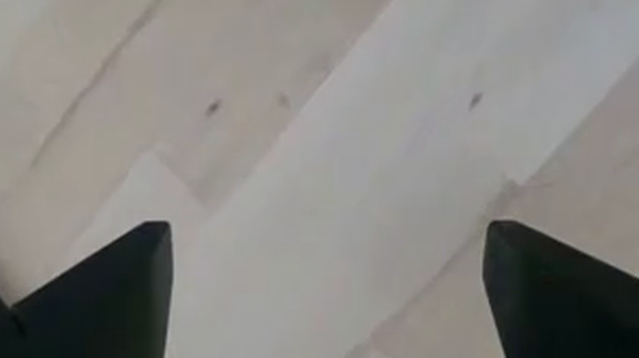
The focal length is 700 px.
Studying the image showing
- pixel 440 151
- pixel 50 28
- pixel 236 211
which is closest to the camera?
pixel 440 151

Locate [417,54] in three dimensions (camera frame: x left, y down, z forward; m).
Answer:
(-0.041, -0.054, 0.299)

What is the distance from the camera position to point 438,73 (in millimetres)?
298

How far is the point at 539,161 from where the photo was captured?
11.34 inches

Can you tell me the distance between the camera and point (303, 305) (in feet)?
1.019

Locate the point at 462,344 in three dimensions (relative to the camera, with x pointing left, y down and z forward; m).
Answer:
(-0.058, 0.068, 0.295)

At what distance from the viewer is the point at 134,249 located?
0.093 m

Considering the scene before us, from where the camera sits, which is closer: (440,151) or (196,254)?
(440,151)

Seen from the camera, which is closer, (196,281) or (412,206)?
(412,206)

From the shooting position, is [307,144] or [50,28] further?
[50,28]

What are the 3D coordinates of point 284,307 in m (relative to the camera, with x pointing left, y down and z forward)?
(0.016, 0.057, 0.313)

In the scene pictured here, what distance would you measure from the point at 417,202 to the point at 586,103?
7.8 cm

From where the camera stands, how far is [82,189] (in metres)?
0.337

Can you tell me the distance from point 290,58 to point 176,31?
59 mm

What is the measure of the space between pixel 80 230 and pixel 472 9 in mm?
211

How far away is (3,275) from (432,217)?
0.217m

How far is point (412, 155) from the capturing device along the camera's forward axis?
0.984ft

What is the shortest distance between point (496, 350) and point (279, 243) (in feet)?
0.330

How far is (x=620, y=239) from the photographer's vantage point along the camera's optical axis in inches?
11.07

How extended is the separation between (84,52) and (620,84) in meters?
0.244

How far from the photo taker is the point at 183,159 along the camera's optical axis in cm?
32.4

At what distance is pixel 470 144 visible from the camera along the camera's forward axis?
29.4 centimetres

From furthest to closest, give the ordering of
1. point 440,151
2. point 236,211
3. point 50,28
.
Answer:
point 50,28, point 236,211, point 440,151
